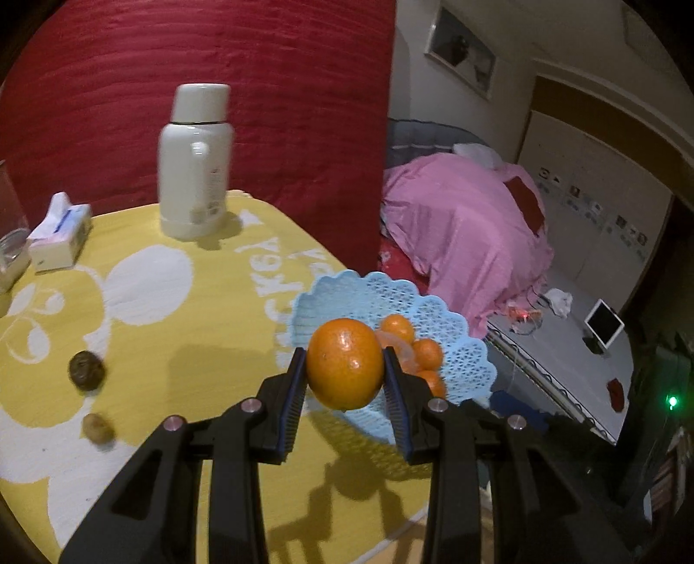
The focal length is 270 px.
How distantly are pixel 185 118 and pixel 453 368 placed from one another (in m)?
0.480

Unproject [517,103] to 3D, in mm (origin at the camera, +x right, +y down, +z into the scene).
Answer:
(2188, -2308, 2237)

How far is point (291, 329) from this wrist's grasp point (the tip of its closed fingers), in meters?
0.087

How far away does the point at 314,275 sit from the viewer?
37.1 centimetres

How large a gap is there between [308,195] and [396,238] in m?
0.513

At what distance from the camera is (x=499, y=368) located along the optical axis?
0.900m

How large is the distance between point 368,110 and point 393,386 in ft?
4.061

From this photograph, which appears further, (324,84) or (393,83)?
(393,83)

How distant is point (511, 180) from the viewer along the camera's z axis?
5.203 ft

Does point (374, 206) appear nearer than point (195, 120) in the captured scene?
No

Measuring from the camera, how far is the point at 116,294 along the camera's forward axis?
9.38 inches

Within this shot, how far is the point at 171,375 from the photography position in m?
0.200

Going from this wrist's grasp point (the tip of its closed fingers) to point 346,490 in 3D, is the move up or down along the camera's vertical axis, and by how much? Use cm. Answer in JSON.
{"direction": "down", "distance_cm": 12.4}

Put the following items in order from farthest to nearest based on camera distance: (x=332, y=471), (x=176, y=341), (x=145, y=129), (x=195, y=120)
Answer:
(x=145, y=129)
(x=195, y=120)
(x=176, y=341)
(x=332, y=471)

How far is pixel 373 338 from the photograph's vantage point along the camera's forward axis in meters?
0.114

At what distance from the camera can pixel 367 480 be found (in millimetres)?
173

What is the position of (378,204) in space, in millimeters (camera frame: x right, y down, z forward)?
(166, -394, 1244)

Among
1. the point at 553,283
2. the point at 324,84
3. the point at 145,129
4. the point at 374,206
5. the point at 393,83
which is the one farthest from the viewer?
the point at 553,283

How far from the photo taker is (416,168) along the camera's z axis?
1.389 m

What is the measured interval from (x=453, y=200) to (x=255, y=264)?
40.22 inches

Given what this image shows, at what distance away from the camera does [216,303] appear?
0.285 metres

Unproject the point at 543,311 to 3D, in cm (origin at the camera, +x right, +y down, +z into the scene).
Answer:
(107.2, 13.6, 114.1)

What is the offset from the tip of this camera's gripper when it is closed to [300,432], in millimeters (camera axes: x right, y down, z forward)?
(-37, 88, 68)

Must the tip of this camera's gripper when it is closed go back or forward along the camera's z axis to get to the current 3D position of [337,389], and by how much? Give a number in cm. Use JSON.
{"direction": "back", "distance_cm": 3.0}

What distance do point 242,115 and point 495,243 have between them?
106.2cm

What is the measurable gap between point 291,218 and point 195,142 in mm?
720

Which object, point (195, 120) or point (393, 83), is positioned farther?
point (393, 83)
